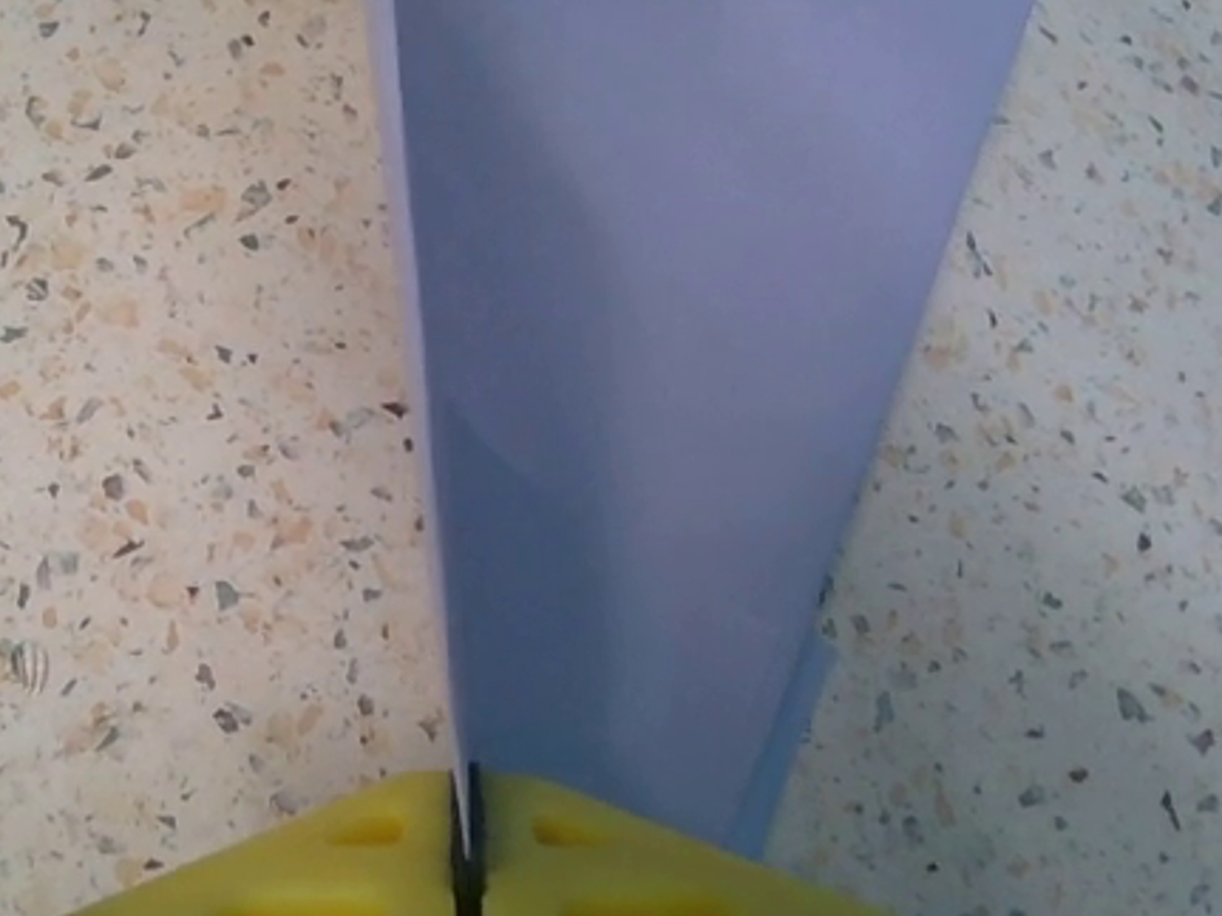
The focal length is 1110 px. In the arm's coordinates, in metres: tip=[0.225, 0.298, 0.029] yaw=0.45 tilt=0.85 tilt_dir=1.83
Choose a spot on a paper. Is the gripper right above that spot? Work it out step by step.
Paper: at (690, 83)
Going straight down, the gripper lands at: (426, 836)
Offset right in the picture ≈ 0.035 m
Offset up in the picture ≈ 0.093 m
Picture right, in the arm's axes = (cos(yaw), sin(yaw)) = (cos(0.45), sin(0.45)) = (0.900, 0.435)
Picture up, in the arm's axes = (-sin(yaw), cos(yaw)) = (-0.435, 0.900)
Move = offset right × picture right + offset up × picture up = 0.035 × (0.900, 0.435) + 0.093 × (-0.435, 0.900) = (-0.009, 0.099) m
Target = tip + move = (0.225, 0.298) + (-0.009, 0.099) = (0.216, 0.397) m
Length of the move = √((-0.009)² + 0.099²) = 0.099 m
Lined up (within 0.02 m)? 0.099 ≥ 0.02, so no
